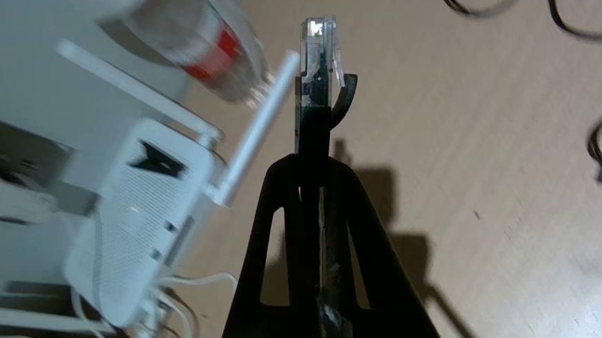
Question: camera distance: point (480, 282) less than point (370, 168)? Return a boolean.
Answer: True

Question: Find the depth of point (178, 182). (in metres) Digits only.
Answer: 0.435

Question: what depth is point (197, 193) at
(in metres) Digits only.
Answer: 0.424

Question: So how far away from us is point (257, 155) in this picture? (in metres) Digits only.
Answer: 0.442

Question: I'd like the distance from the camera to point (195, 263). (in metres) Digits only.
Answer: 0.439

